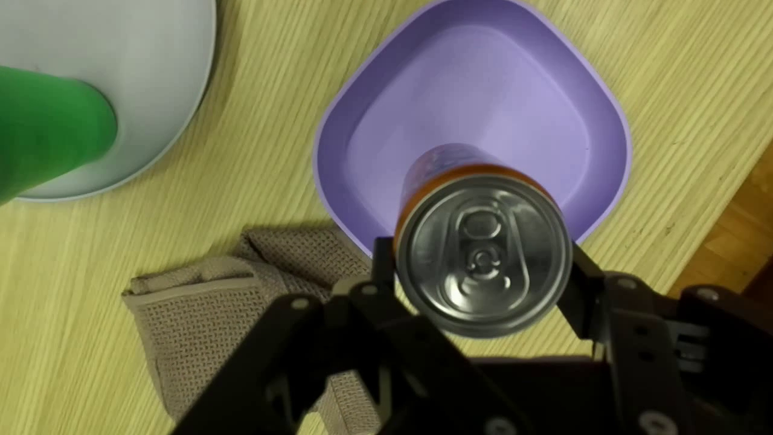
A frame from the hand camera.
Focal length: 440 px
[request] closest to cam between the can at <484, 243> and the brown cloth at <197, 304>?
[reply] The can
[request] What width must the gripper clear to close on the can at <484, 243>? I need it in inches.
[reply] 2.2 inches
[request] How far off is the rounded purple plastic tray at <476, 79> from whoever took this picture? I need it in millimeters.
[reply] 302 millimeters
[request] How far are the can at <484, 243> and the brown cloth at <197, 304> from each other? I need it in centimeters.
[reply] 25.7 centimeters
